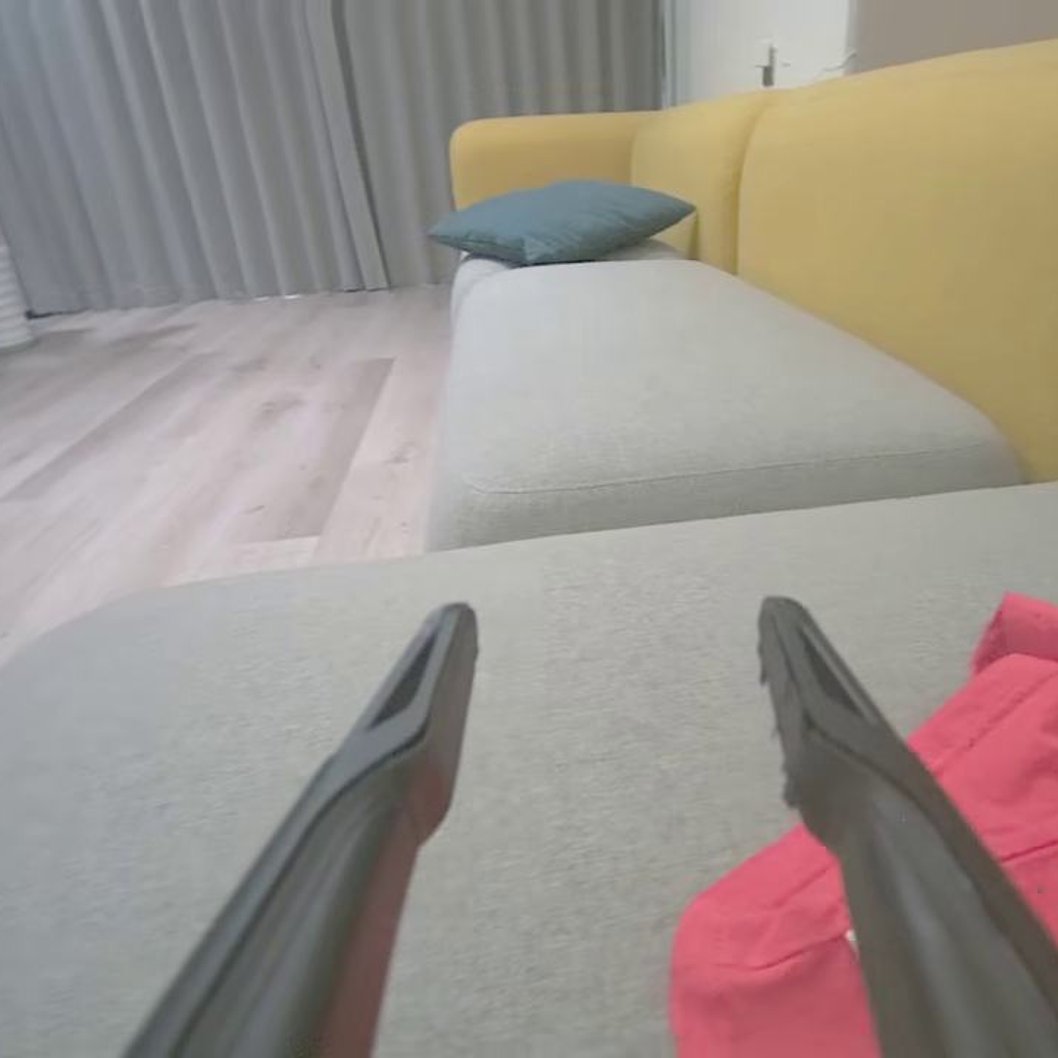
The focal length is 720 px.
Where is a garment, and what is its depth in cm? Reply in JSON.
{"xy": [1048, 751], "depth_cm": 23.2}
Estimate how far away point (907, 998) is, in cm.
6.0
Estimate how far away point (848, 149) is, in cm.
104.6
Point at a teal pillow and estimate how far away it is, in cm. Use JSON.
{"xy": [565, 222], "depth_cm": 159.8}
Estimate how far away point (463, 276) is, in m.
1.715
